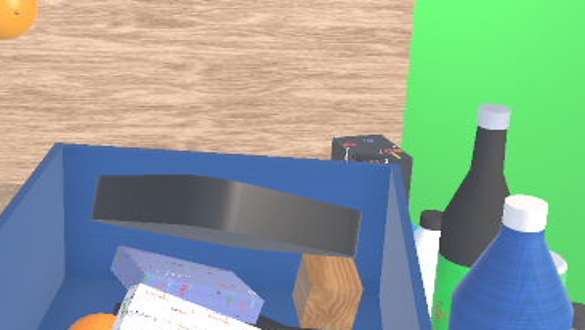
The distance between the camera and the tray at pixel <226, 213> comes out to 90.7 cm.
The Euclidean distance from the block at pixel <327, 292> to the point at <45, 215> measures 32.5 cm.
The block at pixel <327, 292> is at a depth of 105.1 cm.
Between the point at <114, 281> and the box at pixel <188, 282>, the nearer to the camera turns out to be the box at pixel <188, 282>.
